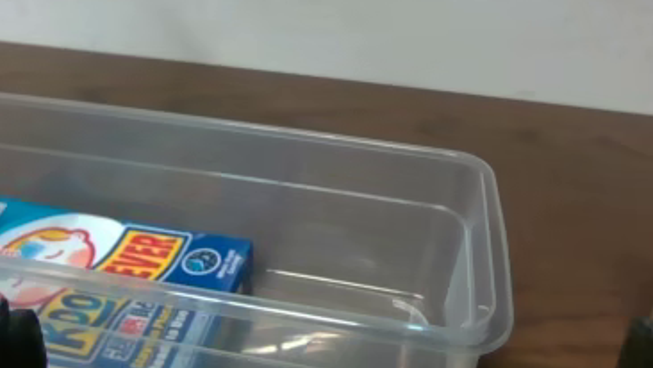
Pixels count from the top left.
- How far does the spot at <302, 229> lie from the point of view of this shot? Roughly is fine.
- approx. 34 cm
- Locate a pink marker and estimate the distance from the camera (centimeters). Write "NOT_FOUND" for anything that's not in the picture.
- NOT_FOUND
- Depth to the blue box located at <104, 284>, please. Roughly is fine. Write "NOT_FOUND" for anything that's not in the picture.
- approx. 21 cm
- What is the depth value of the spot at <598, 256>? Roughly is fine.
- approx. 39 cm
